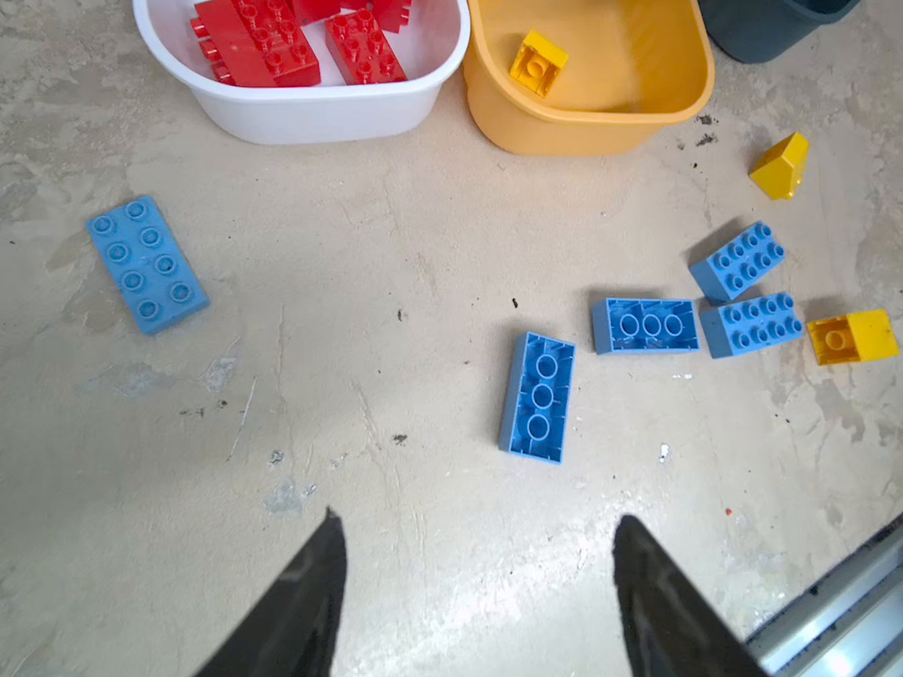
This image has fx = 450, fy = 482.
Which way should the gripper move sideways to line up with the yellow tub at (618, 14), left or right?

Right

Imagine the robot picked up the yellow tub at (618, 14) and placed it at the blue lego at (131, 234). Would it have moved the object closer to the camera or farther from the camera?

Closer

From the blue lego at (131, 234), is the gripper toward the right or left edge of the image?

Right

Which way, up or down in the image, would the blue lego at (131, 234) have to slide to end up at the yellow tub at (618, 14)?

Up

